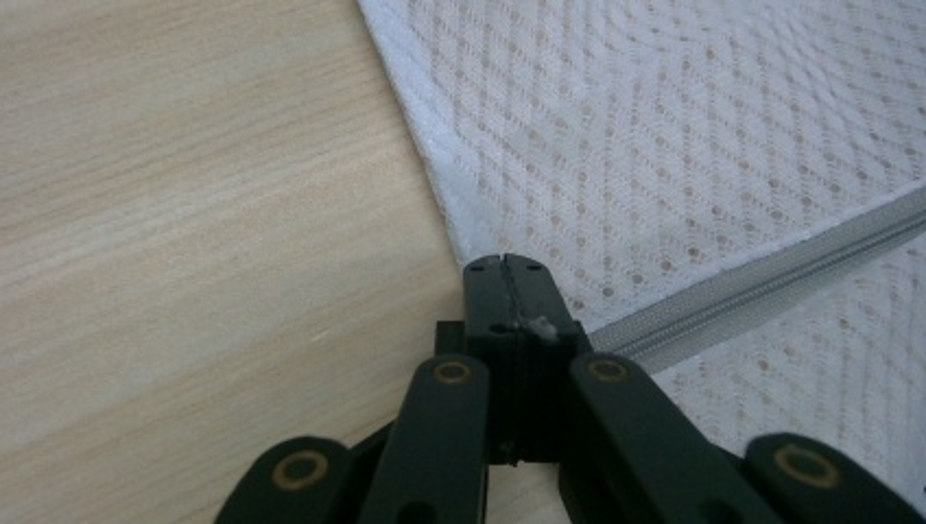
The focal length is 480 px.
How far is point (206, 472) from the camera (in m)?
0.102
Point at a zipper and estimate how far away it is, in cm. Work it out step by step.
Location: (754, 289)
Endpoints: (756, 258), (781, 311)
Apparent size = sqrt((781 - 756)**2 + (311 - 258)**2) = 59 px
Real size ~ 1.7 cm
Depth = focal length * real size / apparent size = 480 * 1.7 / 59 = 13.8 cm
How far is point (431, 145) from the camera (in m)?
0.116
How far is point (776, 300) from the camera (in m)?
0.133
